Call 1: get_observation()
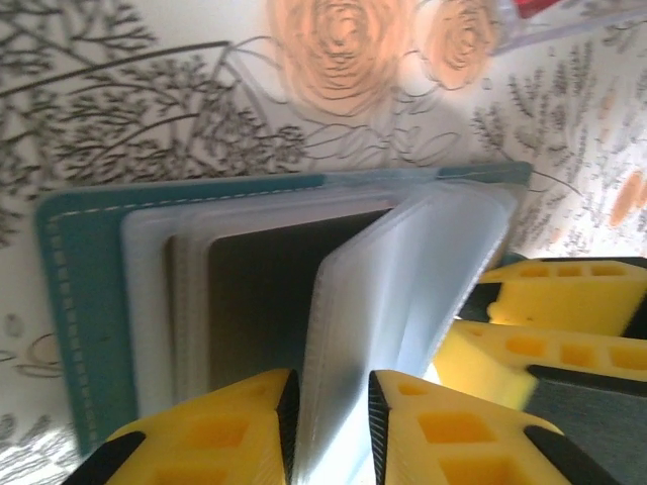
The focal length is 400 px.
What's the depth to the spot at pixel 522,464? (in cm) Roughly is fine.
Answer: 5 cm
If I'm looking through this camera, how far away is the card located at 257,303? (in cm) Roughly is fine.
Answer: 9 cm
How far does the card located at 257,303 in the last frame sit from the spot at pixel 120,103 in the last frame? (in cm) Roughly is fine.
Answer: 5 cm
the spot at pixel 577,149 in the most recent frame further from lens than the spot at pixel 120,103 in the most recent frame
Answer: yes
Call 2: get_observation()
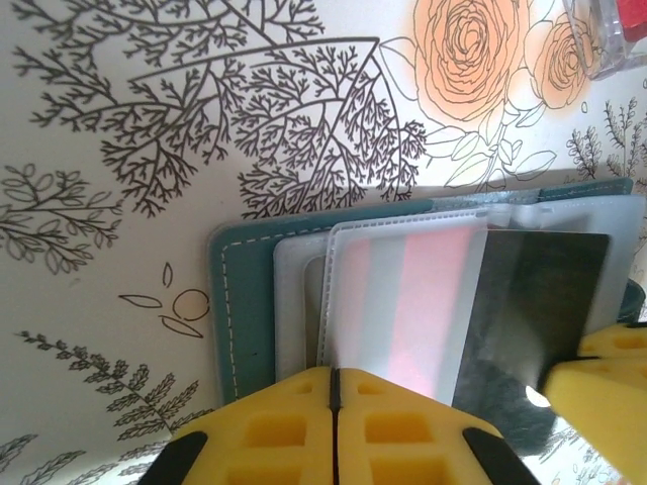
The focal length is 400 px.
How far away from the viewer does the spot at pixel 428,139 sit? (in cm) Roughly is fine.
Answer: 10 cm
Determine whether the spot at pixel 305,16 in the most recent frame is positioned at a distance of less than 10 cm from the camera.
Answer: yes
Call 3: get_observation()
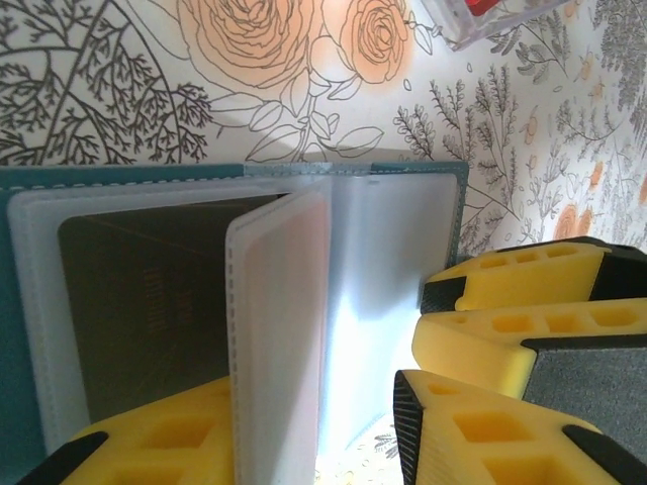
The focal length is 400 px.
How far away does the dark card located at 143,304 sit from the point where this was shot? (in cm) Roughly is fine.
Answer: 8 cm
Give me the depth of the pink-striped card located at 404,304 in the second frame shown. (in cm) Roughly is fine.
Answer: 10 cm
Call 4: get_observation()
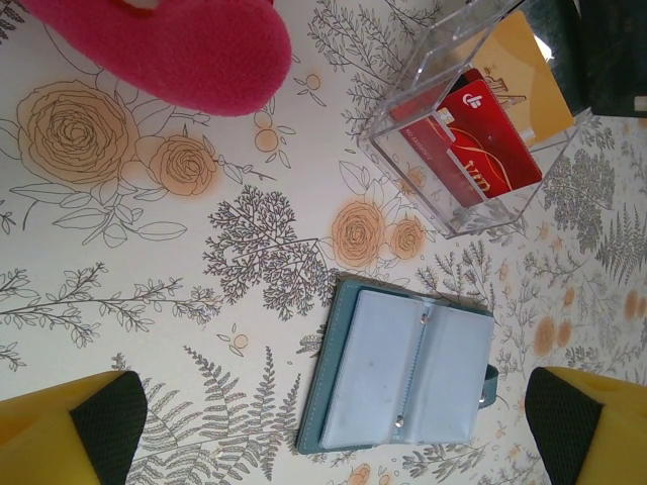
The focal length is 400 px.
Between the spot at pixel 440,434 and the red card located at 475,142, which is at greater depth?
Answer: the spot at pixel 440,434
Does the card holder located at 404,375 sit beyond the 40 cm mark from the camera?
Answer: no
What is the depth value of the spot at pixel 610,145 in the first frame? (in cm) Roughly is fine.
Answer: 21 cm
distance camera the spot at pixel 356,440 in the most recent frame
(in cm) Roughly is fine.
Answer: 24 cm
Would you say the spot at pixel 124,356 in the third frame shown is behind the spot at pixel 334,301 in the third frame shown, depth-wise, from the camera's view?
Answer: no
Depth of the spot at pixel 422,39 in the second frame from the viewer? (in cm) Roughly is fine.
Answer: 9 cm
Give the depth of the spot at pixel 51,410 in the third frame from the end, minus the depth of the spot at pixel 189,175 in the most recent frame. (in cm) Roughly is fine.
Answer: -10 cm
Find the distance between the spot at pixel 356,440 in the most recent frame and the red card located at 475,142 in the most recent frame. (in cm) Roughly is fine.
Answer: 19 cm
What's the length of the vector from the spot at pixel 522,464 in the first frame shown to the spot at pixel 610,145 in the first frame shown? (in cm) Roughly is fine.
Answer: 21 cm
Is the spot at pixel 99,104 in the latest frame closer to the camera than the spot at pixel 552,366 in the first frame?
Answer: no
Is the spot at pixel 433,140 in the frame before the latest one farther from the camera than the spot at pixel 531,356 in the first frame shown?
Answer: yes
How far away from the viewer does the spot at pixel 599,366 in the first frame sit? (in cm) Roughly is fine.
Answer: 9 cm
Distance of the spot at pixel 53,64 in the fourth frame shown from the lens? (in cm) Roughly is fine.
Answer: 15 cm
